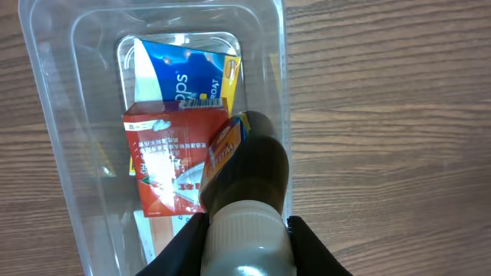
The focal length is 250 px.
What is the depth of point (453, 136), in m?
0.286
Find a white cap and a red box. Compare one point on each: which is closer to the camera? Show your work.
White cap: pixel (248, 246), depth ≈ 7.1 cm
Red box: pixel (171, 127), depth ≈ 17.7 cm
Depths: 7.1 < 17.7
Closer to the camera: white cap
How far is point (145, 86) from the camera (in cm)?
19.8
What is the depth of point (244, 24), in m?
0.225
